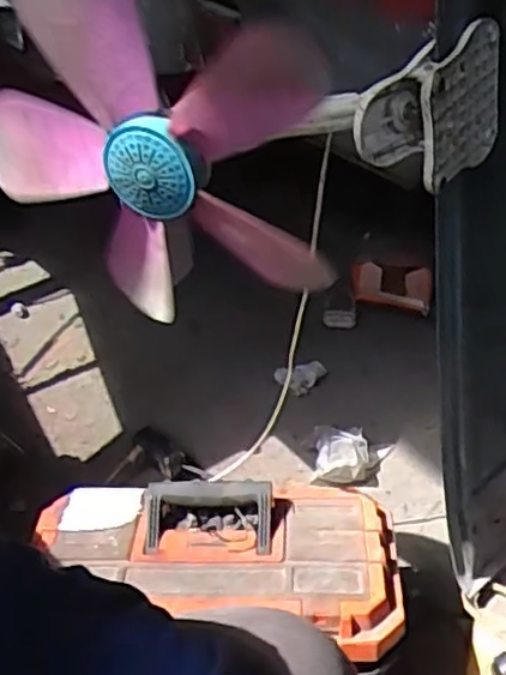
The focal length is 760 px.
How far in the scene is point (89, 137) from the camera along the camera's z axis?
569 mm

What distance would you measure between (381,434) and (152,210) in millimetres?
717

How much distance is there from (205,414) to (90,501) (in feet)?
1.853

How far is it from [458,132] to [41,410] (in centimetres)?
88.0

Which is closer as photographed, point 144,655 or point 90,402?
point 144,655

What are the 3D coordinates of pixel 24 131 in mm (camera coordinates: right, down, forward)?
(-173, -156, 594)

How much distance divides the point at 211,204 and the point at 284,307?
2.109 feet

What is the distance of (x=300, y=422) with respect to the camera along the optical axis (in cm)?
123.2

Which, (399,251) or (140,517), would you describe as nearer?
(140,517)

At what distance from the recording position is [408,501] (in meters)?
1.069

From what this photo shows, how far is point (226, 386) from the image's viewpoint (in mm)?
1336

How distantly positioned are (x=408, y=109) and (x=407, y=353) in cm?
70.3

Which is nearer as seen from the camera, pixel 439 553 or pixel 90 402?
pixel 439 553

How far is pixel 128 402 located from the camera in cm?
143.3

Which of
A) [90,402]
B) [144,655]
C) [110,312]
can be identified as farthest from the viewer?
[110,312]

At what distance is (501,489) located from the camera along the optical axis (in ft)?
2.995

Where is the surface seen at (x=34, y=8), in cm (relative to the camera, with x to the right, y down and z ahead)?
(-14.0, -21.1, 50.6)

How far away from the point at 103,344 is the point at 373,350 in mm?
497

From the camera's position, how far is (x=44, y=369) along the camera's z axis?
132.2cm

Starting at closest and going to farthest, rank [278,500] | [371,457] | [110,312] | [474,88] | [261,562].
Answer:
[474,88] < [261,562] < [278,500] < [371,457] < [110,312]

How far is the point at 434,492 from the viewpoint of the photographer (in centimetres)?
108.6

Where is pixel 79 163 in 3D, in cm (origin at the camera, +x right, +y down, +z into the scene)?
(-13.1, -13.2, 59.0)

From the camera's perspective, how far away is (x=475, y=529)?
88.9 cm
